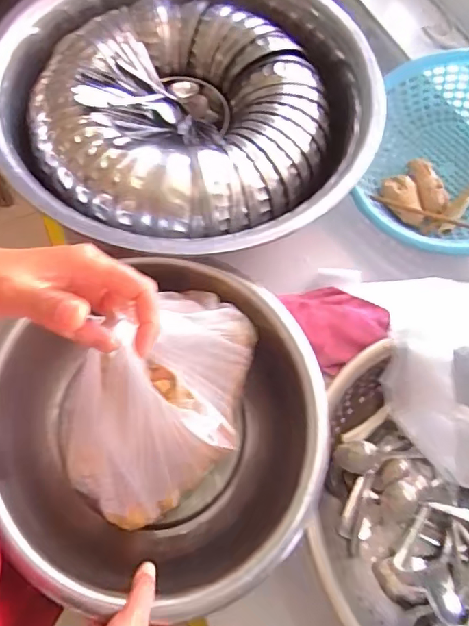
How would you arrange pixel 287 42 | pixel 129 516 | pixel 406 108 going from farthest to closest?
1. pixel 406 108
2. pixel 287 42
3. pixel 129 516

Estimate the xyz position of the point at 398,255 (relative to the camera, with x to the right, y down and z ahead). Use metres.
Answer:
(0.254, -0.099, 0.841)

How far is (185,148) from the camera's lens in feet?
2.15

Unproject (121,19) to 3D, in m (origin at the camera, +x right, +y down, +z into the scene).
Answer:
(-0.175, -0.458, 0.721)

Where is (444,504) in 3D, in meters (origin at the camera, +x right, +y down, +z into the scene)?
(0.242, 0.218, 0.680)

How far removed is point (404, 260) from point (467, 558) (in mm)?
401

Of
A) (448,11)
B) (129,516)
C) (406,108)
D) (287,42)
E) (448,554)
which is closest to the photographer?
(129,516)

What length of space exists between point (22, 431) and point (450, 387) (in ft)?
1.67

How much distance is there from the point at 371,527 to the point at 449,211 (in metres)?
0.45

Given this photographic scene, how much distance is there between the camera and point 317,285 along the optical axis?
2.454 feet

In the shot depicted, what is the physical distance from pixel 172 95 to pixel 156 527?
23.85 inches

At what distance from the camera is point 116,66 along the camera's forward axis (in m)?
0.70

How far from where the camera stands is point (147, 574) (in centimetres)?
52.8

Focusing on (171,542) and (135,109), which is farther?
(135,109)

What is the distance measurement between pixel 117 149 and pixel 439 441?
1.733 feet

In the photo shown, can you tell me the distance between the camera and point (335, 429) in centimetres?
68.6

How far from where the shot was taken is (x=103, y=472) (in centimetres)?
51.8

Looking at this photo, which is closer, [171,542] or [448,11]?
[171,542]

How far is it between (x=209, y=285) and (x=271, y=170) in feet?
0.60

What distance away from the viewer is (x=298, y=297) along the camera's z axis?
740mm

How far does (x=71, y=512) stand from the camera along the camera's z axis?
604 mm

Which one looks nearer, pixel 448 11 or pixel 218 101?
pixel 218 101

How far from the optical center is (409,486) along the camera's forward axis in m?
0.68
